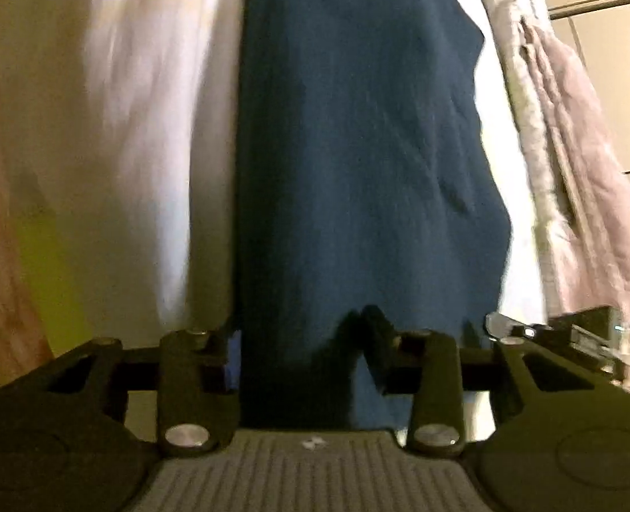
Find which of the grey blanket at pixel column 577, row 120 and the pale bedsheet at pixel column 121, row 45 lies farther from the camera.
The farther one is the grey blanket.
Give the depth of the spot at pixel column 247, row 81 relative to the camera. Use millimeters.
Looks like 159 millimeters.
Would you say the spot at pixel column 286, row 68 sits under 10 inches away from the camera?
Yep.
